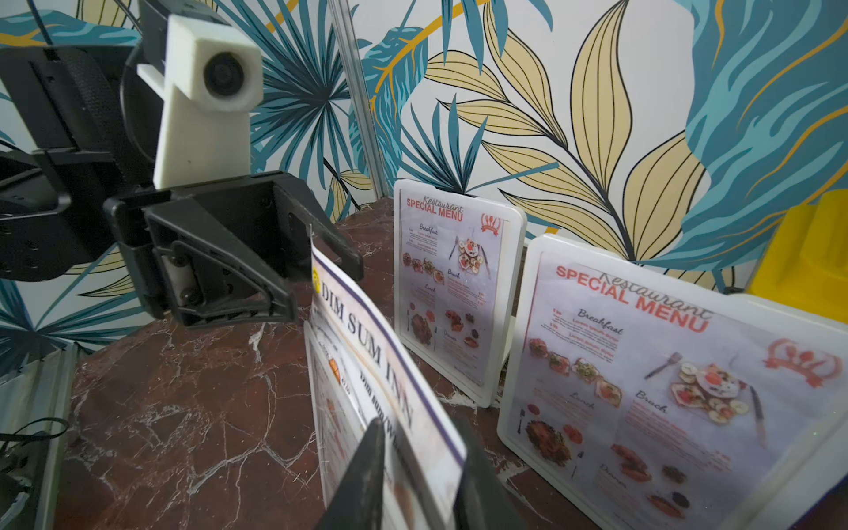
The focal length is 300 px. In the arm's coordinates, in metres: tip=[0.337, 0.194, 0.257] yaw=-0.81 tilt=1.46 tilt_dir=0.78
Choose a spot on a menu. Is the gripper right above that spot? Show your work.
Menu: at (664, 403)
Spot straight below the gripper: (418, 430)
Error right in the picture ≈ 0.144 m
Error up in the picture ≈ 0.061 m
Picture right, in the arm's axes = (cos(yaw), sin(yaw)) = (cos(-0.81), sin(-0.81)) = (0.689, -0.724)
Picture up, in the arm's axes = (-sin(yaw), cos(yaw)) = (0.724, 0.689)
Move = error right × picture right + error up × picture up = 0.144 × (0.689, -0.724) + 0.061 × (0.724, 0.689) = (0.143, -0.062) m
Goal = tip + move = (0.337, 0.194) + (0.143, -0.062) = (0.480, 0.132) m
Length of the move = √(0.143² + (-0.062)²) = 0.156 m
Lined up (within 0.02 m)? 0.156 ≥ 0.02, so no
